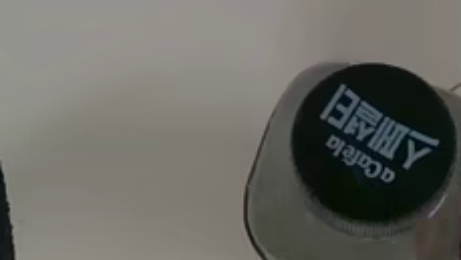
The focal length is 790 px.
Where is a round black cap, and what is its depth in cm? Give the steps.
Pixel: (375, 136)
Edges: (307, 190), (440, 96)
Apparent size = √((440 - 307)² + (190 - 96)²) = 163 px
Real size ≈ 3.8 cm
Distance from the camera = focal length · real size / apparent size = 790 · 3.8 / 163 = 18.4 cm
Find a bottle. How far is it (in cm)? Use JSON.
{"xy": [353, 202], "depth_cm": 17.7}
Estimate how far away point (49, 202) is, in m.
0.350
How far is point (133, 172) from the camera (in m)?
0.352
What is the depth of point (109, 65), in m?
0.366
